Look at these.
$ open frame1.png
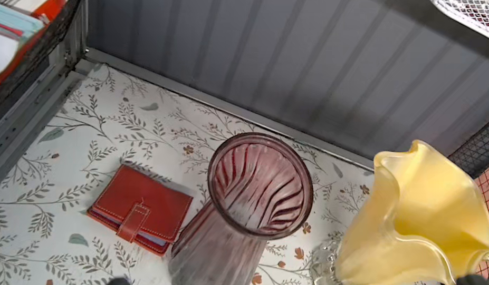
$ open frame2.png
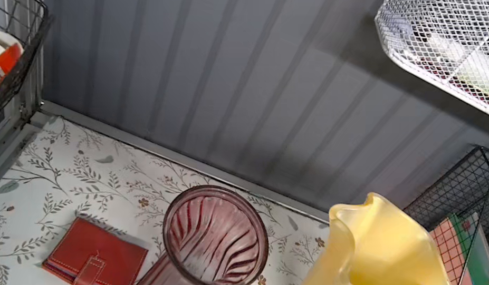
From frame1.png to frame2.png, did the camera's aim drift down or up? Up.
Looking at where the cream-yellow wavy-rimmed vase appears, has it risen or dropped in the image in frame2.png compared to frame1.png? Dropped.
